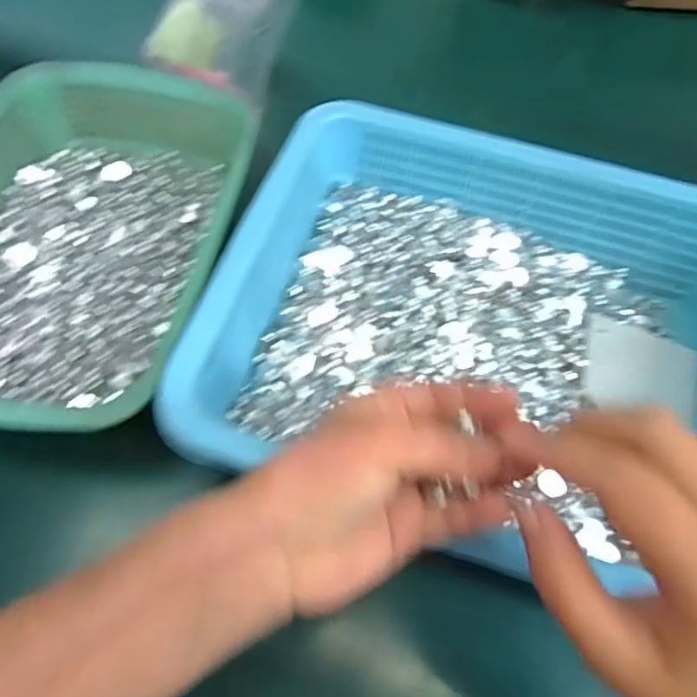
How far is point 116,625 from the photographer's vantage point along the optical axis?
0.657ft

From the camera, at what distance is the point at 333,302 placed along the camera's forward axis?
1.330 ft

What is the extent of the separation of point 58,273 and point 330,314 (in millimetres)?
210

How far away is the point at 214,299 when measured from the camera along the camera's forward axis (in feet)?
1.10

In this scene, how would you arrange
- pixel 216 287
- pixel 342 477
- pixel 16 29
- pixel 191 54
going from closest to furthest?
pixel 342 477 → pixel 216 287 → pixel 191 54 → pixel 16 29

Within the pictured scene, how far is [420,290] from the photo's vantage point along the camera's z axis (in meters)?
0.41

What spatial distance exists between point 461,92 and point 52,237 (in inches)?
23.76

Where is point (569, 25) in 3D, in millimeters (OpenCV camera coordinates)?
(303, -443, 722)

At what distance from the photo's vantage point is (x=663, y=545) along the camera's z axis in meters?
0.18

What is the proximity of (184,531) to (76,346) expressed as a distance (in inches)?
9.39

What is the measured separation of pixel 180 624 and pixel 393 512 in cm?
8.8

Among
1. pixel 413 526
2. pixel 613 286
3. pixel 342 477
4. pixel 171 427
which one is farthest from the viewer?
pixel 613 286

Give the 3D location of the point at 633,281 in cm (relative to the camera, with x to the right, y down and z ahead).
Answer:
(23.6, -5.7, 46.7)

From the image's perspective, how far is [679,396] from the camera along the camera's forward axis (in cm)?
42.6

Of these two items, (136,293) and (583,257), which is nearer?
(136,293)

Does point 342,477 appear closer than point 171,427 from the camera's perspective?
Yes

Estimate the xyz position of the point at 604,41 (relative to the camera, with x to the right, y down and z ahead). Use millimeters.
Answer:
(354, -425, 733)

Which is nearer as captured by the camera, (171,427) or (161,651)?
(161,651)

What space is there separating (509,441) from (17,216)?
1.407 feet

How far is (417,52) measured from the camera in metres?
0.74

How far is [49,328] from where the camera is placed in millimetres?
395

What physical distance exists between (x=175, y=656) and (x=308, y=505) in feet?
0.23

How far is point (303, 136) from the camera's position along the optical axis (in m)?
0.40
